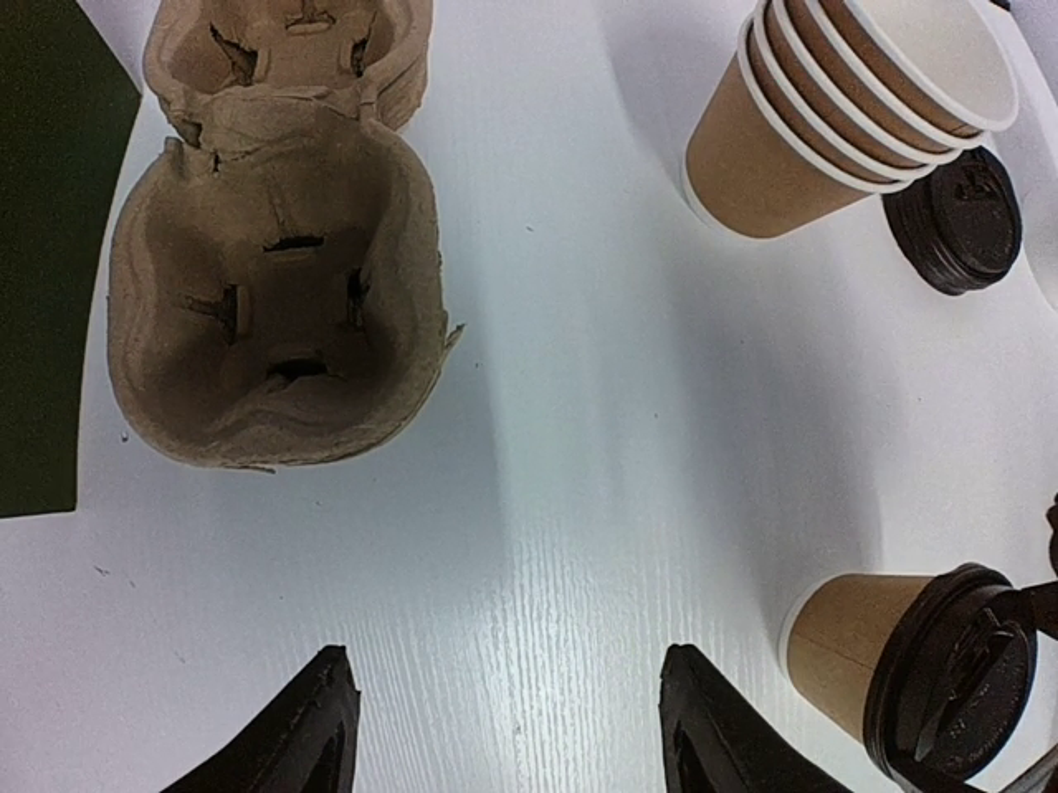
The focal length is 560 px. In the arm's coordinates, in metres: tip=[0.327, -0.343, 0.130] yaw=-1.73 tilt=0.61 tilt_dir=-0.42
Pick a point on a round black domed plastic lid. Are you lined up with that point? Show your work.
Round black domed plastic lid: at (956, 218)
Spot straight below the gripper: (458, 563)
Error right in the image ≈ 0.260 m
Error up in the image ≈ 0.162 m
Image right, in the arm's axes = (cos(yaw), sin(yaw)) = (cos(-1.73), sin(-1.73)) = (-0.159, -0.987)
Image up, in the arm's axes = (-sin(yaw), cos(yaw)) = (0.987, -0.159)
Move = error right * image right + error up * image up = 0.260 * (-0.159, -0.987) + 0.162 * (0.987, -0.159) = (0.119, -0.282) m
New position = tip + move = (0.327, -0.343) + (0.119, -0.282) = (0.446, -0.625) m
Distance to move = sqrt(0.119^2 + (-0.282)^2) = 0.306 m
Lined up (within 0.02 m)? 0.306 >= 0.02, so no
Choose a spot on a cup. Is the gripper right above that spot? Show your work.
Cup: at (757, 180)
Spot straight below the gripper: (458, 563)
Error right in the image ≈ 0.109 m
Error up in the image ≈ 0.146 m
Image right, in the arm's axes = (cos(yaw), sin(yaw)) = (cos(-1.73), sin(-1.73)) = (-0.159, -0.987)
Image up, in the arm's axes = (-sin(yaw), cos(yaw)) = (0.987, -0.159)
Move = error right * image right + error up * image up = 0.109 * (-0.159, -0.987) + 0.146 * (0.987, -0.159) = (0.127, -0.131) m
New position = tip + move = (0.327, -0.343) + (0.127, -0.131) = (0.454, -0.474) m
Distance to move = sqrt(0.127^2 + (-0.131)^2) = 0.182 m
Lined up (within 0.02 m)? 0.182 >= 0.02, so no
